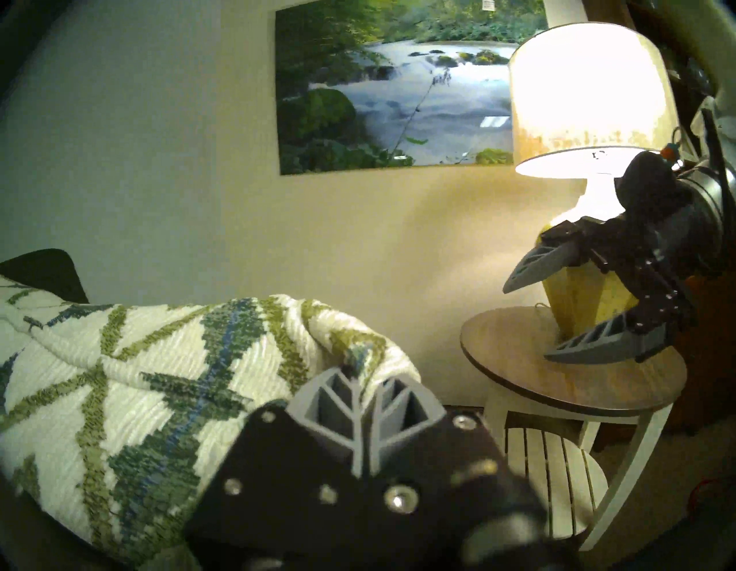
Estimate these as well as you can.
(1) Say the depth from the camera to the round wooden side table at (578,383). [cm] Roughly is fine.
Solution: The round wooden side table at (578,383) appears at a camera distance of 52 centimeters.
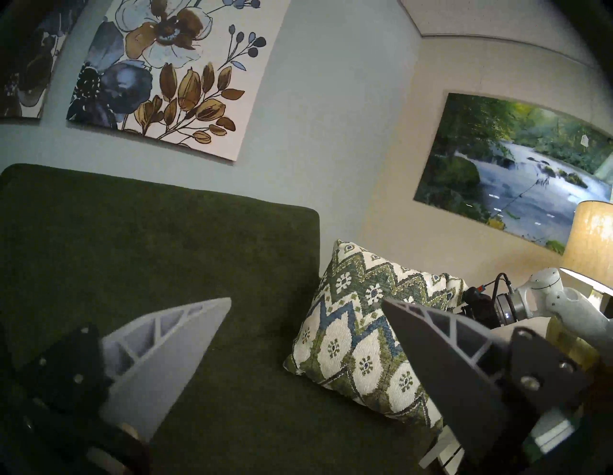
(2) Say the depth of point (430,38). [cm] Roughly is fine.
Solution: Point (430,38) appears at a camera distance of 147 centimeters.
